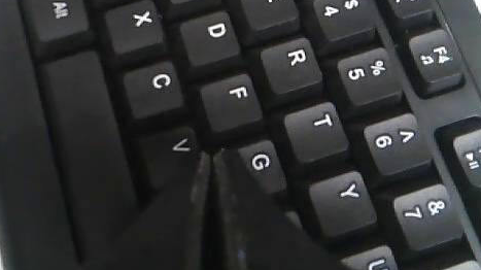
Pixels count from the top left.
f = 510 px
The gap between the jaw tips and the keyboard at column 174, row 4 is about 2.3 in.
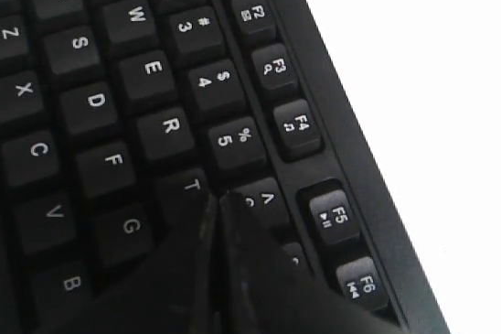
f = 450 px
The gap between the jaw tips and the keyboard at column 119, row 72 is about 2.4 in.
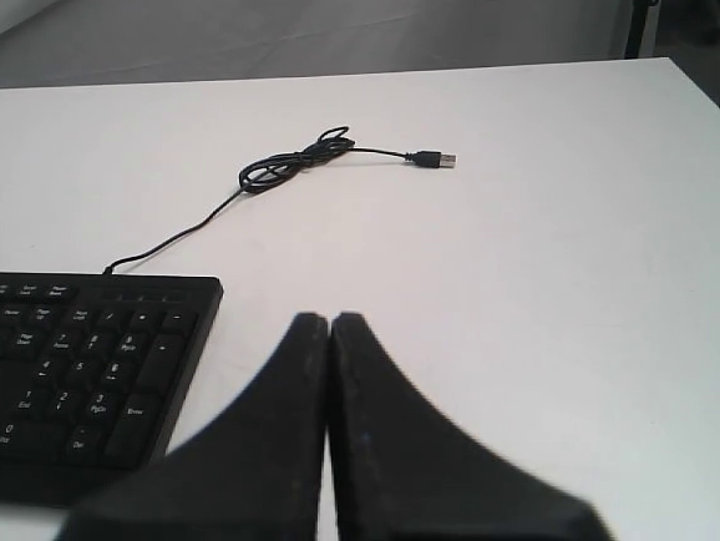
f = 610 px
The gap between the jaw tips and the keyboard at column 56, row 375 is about 9.8 in.
